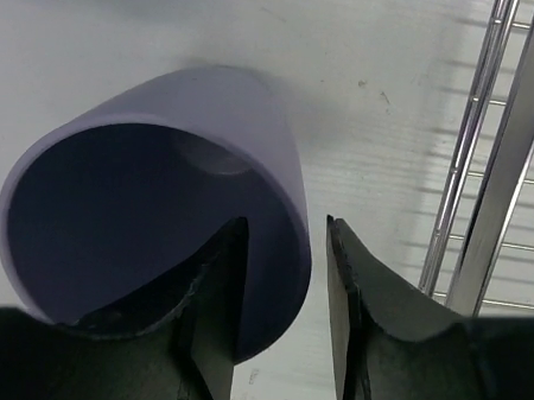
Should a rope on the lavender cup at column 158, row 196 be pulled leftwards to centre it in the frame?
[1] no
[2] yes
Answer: 1
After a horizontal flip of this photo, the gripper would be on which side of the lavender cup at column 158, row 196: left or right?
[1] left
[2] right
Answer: 1
